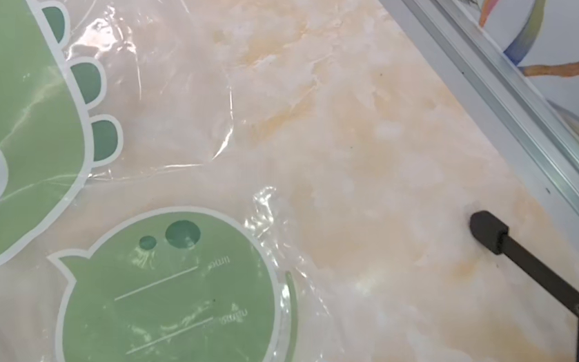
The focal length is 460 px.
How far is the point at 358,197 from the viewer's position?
28.2 centimetres

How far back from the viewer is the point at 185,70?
311mm

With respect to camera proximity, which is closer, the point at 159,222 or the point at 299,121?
the point at 159,222

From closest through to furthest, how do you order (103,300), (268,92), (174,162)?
(103,300) → (174,162) → (268,92)

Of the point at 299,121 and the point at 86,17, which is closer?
the point at 299,121

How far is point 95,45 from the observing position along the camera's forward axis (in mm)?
317

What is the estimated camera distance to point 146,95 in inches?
11.87

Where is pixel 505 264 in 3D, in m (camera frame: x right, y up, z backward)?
(0.116, -0.040, -0.271)

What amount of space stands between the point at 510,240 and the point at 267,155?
13.8 cm

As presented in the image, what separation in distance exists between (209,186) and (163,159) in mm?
35

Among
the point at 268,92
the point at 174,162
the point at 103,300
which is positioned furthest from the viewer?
the point at 268,92

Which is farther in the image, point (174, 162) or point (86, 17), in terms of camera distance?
point (86, 17)

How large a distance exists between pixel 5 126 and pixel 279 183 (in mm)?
160

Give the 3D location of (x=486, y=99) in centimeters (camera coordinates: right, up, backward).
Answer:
(13.7, 5.6, -34.1)

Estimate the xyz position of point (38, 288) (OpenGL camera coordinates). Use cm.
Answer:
(-14.2, -5.5, -25.2)

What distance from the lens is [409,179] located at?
28.7 cm

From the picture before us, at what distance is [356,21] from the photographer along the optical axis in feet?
1.090

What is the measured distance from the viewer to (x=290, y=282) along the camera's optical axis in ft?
0.855

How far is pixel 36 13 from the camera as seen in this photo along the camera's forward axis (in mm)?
246

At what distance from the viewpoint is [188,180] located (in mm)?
280

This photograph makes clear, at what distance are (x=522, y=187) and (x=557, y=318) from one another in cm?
6.9

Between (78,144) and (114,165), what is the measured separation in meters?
0.028

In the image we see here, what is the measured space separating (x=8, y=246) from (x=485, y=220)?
26.7cm
